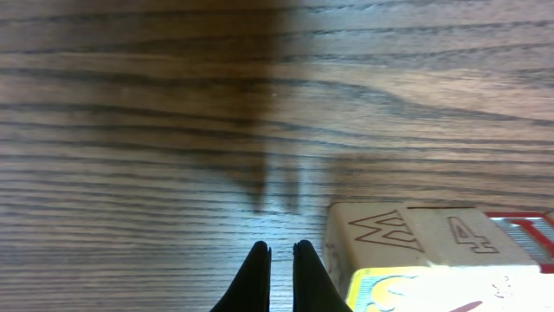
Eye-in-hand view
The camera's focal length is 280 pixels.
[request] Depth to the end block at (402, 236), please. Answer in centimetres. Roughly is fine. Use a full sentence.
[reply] The end block at (402, 236) appears at a camera distance of 9 cm.
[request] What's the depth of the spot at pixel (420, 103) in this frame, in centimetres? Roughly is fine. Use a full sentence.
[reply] Seen from the camera, the spot at pixel (420, 103) lies at a depth of 9 cm.
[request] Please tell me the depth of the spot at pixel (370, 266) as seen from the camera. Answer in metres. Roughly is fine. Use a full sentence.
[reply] From the lens, the spot at pixel (370, 266) is about 0.08 m away.
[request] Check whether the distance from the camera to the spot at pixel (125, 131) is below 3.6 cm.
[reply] No.
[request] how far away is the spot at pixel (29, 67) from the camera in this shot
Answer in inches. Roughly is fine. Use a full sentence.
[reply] In camera coordinates, the spot at pixel (29, 67) has a depth of 3 in.
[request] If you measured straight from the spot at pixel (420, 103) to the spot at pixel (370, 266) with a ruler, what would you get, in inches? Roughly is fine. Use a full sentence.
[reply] As the crow flies, the spot at pixel (420, 103) to the spot at pixel (370, 266) is 2 in.
